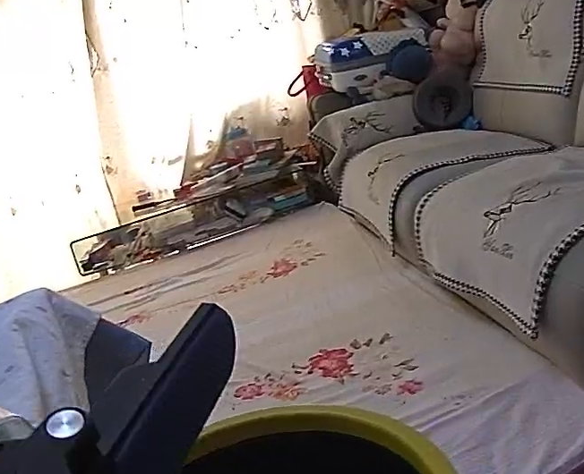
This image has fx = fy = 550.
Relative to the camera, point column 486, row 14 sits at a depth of 6.4 feet.
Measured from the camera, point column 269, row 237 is 7.8 feet away.
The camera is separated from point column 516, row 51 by 5.8 feet.
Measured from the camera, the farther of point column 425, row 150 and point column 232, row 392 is point column 425, row 150.
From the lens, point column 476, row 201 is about 3.9 feet away.
